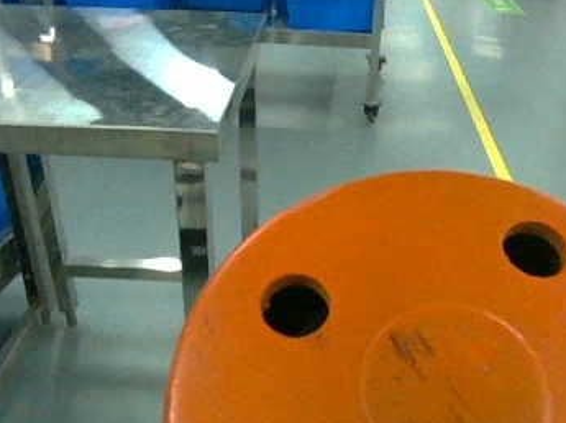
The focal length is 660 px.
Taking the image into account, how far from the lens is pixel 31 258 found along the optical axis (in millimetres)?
1562

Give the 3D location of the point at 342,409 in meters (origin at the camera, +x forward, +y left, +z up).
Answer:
(0.072, -0.007, -0.022)

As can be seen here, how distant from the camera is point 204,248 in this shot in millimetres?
850

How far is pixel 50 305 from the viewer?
1643 millimetres

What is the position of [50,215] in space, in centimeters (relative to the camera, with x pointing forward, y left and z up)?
(151.7, 53.0, -1.1)

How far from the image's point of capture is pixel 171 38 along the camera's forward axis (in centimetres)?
114.1

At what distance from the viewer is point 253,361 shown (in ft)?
0.248

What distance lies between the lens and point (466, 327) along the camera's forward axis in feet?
0.247

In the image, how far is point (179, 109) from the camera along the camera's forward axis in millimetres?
837

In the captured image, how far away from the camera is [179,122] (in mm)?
796

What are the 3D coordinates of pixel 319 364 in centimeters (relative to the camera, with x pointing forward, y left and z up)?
(7.5, -0.4, -1.8)

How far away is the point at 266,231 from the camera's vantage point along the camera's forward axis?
0.087 metres

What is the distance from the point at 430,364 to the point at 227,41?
3.612ft

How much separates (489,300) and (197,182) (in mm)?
736

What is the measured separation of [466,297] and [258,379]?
26mm
